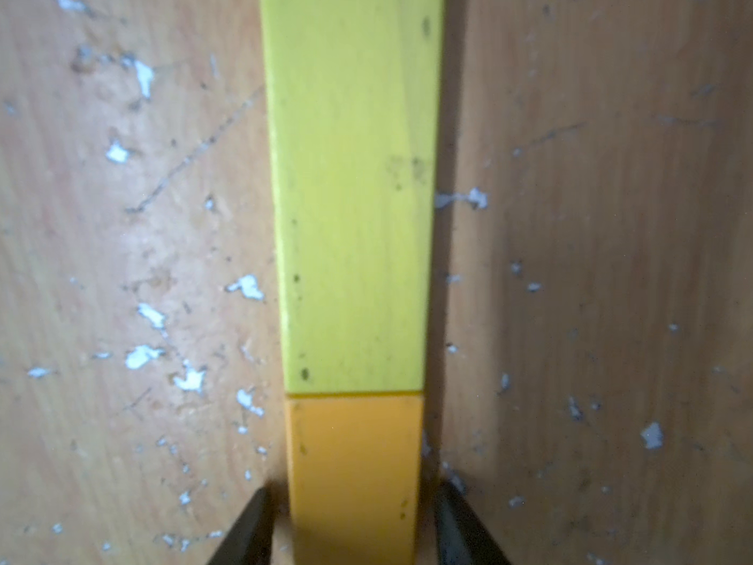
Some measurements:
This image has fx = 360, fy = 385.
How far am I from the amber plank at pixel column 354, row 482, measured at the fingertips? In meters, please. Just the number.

0.022

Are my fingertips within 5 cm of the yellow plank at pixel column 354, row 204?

No

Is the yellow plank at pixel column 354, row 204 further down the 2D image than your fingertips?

No

